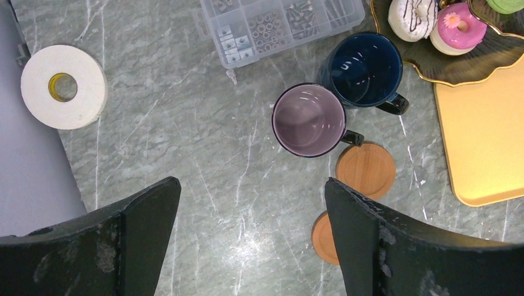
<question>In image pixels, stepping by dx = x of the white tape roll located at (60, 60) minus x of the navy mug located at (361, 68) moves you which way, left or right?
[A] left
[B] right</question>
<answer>A</answer>
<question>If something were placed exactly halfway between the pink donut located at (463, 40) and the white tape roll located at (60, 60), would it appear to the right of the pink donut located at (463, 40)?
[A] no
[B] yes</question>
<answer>A</answer>
